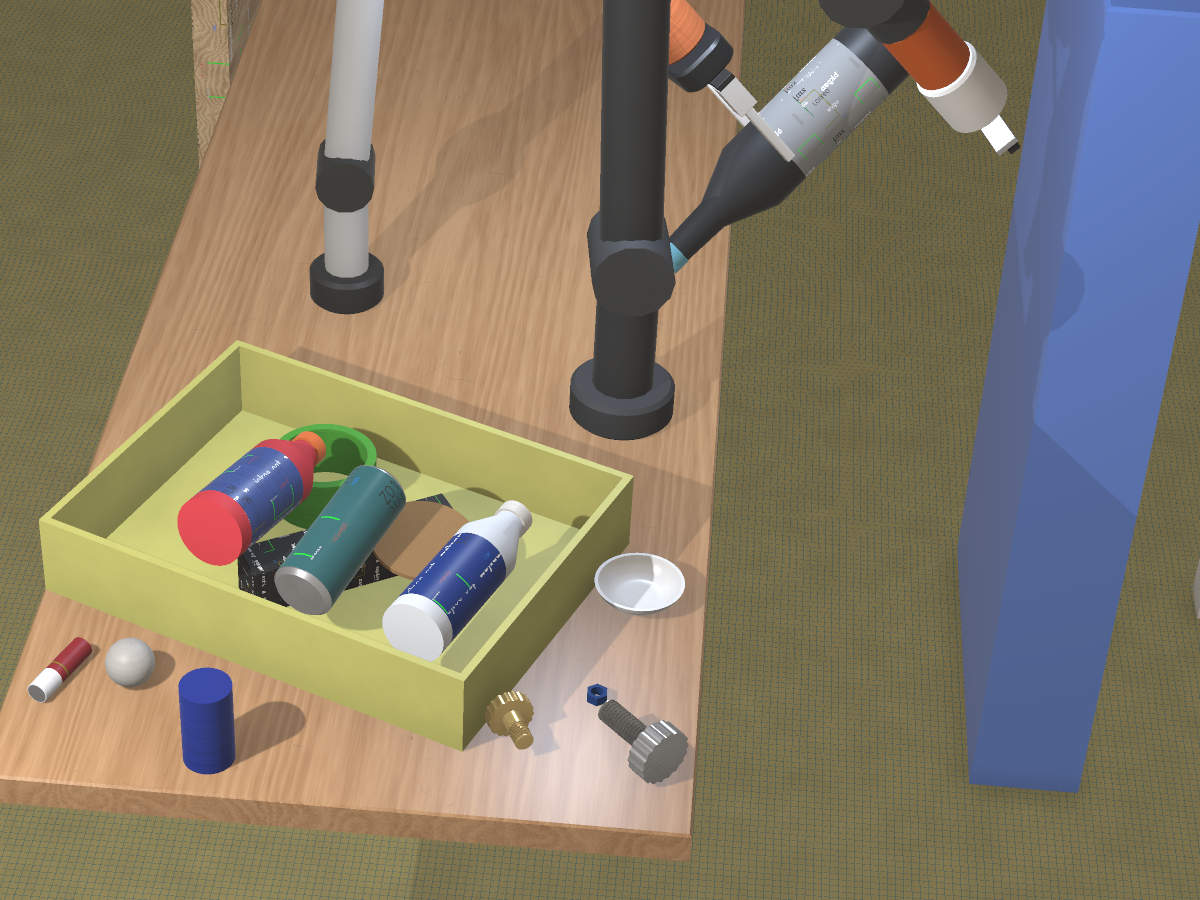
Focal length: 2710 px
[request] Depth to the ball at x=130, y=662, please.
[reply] 2.16 meters
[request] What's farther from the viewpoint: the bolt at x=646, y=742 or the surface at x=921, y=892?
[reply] The surface at x=921, y=892
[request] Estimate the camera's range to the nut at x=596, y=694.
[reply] 2.21 meters
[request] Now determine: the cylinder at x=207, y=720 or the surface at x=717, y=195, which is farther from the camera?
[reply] The surface at x=717, y=195
